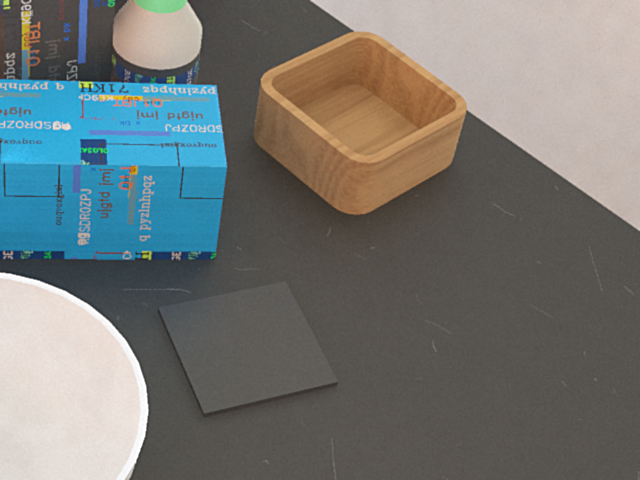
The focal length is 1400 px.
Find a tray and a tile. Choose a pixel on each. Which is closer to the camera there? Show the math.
Tray: pixel (362, 116), depth ≈ 88.0 cm
Tile: pixel (246, 348), depth ≈ 73.0 cm
Comparison: 73.0 < 88.0
Closer: tile
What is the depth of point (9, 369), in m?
0.681
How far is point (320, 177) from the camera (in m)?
0.819
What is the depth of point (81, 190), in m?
0.726
